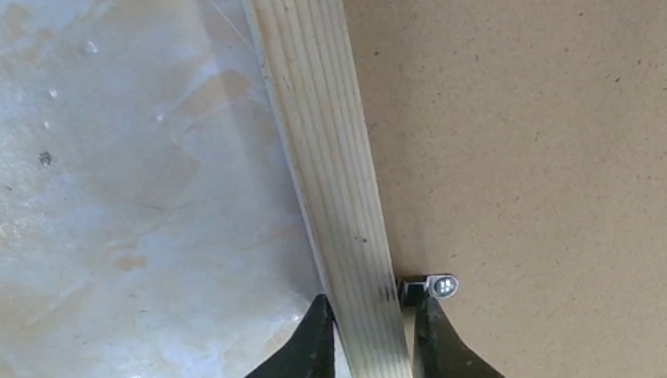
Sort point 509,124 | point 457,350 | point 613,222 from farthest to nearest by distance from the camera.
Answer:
point 613,222, point 509,124, point 457,350

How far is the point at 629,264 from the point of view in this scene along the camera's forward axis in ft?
0.56

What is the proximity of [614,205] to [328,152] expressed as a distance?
88 millimetres

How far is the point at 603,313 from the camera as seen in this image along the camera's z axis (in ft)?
0.59

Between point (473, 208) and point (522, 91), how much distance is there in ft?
0.10

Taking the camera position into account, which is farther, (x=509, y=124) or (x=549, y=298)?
(x=549, y=298)

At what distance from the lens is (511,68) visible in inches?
5.14

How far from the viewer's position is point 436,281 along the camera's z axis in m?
0.16

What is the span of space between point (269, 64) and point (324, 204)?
0.03m

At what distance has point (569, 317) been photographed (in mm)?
177

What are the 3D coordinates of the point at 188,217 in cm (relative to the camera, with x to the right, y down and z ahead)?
(-3.2, 0.7, 13.3)

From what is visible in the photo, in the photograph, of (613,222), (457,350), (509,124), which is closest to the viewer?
(457,350)

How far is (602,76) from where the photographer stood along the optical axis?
0.14 metres

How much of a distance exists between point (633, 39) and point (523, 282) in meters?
0.07

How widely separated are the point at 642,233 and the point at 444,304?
65 mm

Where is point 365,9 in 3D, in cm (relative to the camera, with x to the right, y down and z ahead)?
(0.7, -3.6, 11.8)

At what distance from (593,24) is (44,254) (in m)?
0.13

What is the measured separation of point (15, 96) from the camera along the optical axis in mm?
113

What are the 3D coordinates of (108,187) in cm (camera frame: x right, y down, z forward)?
(-4.7, 0.0, 12.5)

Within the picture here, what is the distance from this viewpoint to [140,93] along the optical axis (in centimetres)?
11.7

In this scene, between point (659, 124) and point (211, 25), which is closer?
point (211, 25)

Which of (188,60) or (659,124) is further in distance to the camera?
(659,124)

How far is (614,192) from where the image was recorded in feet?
0.51
